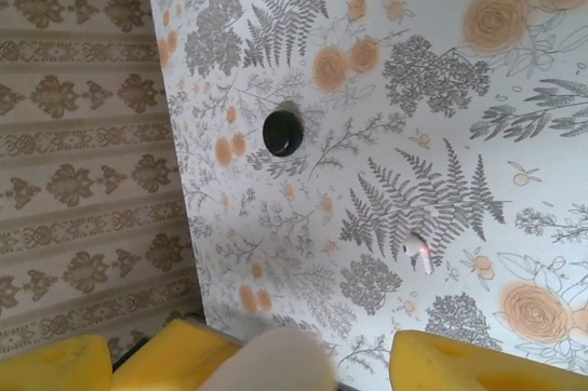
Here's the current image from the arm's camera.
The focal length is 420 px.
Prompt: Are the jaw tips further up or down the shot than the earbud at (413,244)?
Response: Down.

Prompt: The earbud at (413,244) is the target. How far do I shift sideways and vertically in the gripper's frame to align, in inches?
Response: Right 5.4 inches, then down 4.4 inches.

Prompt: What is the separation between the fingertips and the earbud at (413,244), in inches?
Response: 11.0 inches.

